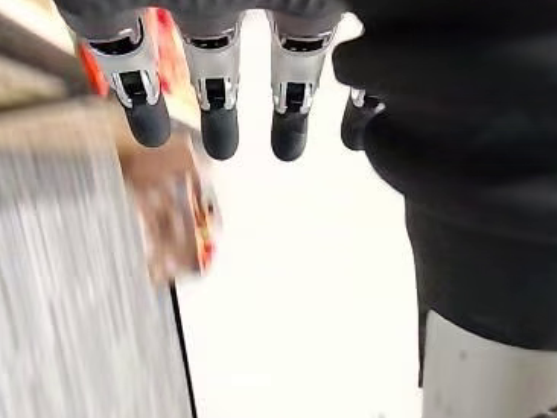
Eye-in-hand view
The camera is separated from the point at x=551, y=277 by 6 cm.
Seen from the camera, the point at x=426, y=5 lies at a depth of 6 cm.
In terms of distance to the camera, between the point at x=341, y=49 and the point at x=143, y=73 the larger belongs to the point at x=143, y=73.
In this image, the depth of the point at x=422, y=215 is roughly 7 cm.
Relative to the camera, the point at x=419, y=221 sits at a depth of 8 cm.
